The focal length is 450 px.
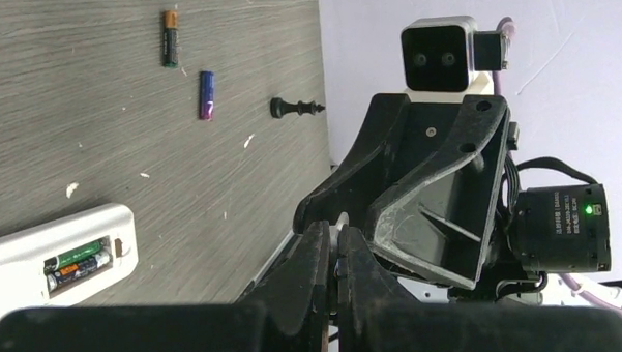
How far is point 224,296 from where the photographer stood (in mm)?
453

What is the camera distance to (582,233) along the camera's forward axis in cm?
26.3

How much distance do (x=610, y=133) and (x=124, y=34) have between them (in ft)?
2.266

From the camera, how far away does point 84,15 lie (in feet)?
0.919

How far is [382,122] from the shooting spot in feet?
0.803

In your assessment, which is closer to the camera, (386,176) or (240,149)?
(386,176)

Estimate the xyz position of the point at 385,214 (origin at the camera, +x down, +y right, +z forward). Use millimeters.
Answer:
(15, 28, 167)

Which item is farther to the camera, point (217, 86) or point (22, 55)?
point (217, 86)

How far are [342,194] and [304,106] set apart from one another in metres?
0.348

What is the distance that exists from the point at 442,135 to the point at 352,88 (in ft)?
1.720

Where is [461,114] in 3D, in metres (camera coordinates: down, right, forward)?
(-0.032, 0.078, 0.228)

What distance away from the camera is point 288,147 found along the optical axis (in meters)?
0.599

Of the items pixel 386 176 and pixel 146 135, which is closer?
pixel 386 176

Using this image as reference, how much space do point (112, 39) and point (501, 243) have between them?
296 mm

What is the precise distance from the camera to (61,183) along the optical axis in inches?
10.59

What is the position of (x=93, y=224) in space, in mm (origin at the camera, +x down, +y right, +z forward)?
(28, -127, 270)

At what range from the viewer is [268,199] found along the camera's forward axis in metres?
0.548

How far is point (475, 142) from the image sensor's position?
0.210 m

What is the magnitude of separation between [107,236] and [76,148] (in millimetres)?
56

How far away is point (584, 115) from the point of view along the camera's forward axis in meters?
0.665

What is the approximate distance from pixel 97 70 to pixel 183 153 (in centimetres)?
10.6

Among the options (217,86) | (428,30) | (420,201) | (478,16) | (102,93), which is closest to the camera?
(420,201)

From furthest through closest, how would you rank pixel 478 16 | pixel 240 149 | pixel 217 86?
1. pixel 478 16
2. pixel 240 149
3. pixel 217 86
